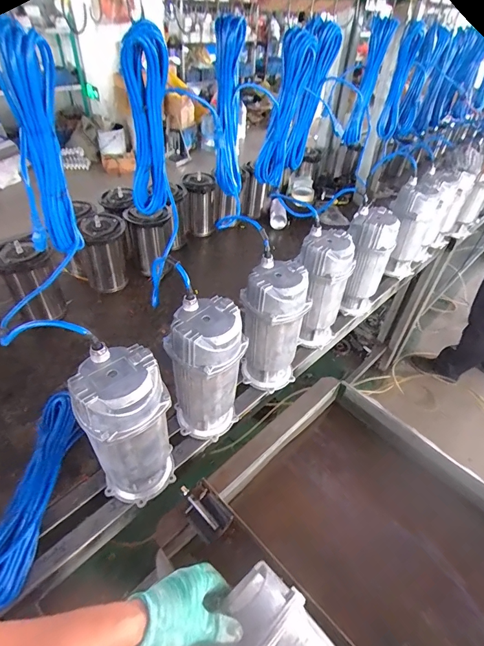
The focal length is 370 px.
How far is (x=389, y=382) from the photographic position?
1.969 m

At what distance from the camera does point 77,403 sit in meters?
0.499

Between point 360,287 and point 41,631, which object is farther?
point 360,287

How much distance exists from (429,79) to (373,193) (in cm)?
47.2

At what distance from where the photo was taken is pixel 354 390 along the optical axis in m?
0.943

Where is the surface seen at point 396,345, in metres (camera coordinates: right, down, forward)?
(0.821, 0.122, 1.944)

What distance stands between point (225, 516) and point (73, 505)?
0.286 meters

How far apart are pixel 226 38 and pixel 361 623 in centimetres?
123.0

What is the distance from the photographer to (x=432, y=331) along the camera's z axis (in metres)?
2.384

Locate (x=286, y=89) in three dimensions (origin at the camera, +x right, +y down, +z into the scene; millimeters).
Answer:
(115, -596, 938)

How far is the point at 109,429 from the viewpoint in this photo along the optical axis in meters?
0.516

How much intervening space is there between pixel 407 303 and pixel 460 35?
1.124m

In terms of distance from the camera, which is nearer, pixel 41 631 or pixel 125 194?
pixel 41 631

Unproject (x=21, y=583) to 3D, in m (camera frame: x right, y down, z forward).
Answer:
(-0.345, 0.406, 0.573)

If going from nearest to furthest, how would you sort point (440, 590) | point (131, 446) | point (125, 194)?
point (131, 446) → point (440, 590) → point (125, 194)

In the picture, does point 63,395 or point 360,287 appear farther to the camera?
point 360,287

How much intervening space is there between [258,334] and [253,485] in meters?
0.393

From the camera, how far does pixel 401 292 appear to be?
177.4 cm

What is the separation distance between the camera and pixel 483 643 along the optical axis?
0.677 metres

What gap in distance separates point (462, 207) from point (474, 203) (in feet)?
0.351

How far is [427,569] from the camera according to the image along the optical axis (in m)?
0.760

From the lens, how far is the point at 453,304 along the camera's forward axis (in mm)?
2547

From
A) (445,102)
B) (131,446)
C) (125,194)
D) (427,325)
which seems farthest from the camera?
(427,325)
